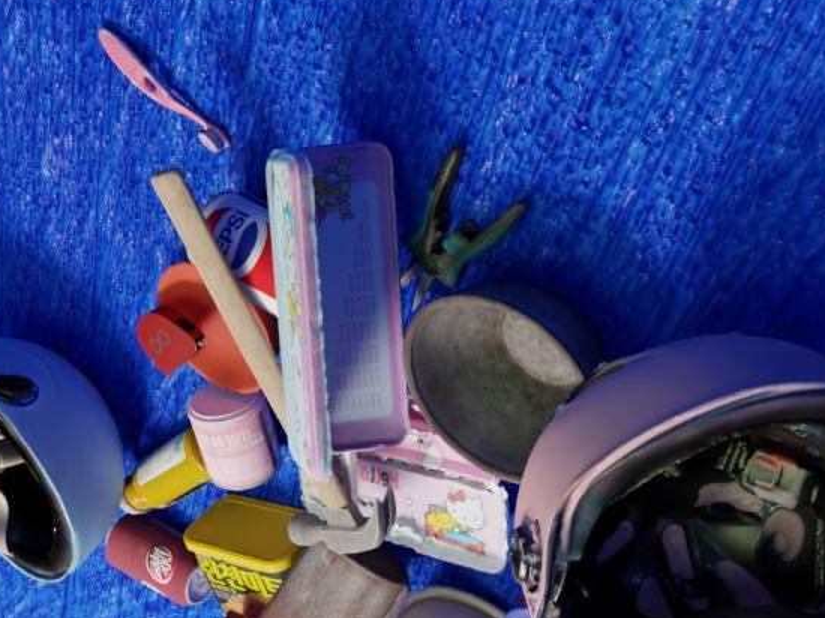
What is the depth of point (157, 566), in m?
1.363
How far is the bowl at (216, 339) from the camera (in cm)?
111.5
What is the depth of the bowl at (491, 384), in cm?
90.4
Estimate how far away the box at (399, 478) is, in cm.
106.2
